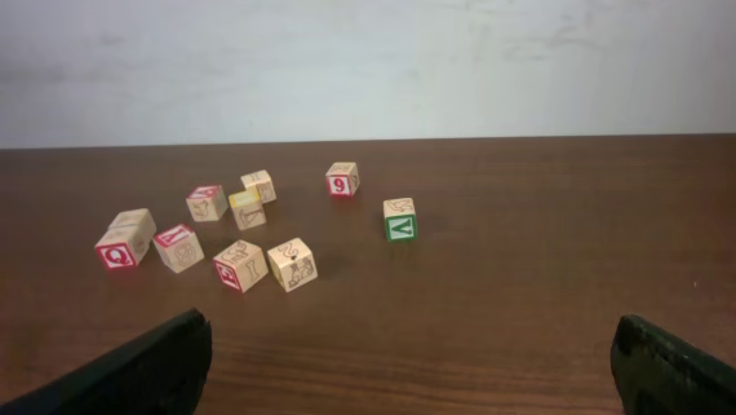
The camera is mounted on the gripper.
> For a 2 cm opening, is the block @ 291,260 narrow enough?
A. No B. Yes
A.
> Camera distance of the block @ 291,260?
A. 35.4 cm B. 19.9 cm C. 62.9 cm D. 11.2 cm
A.
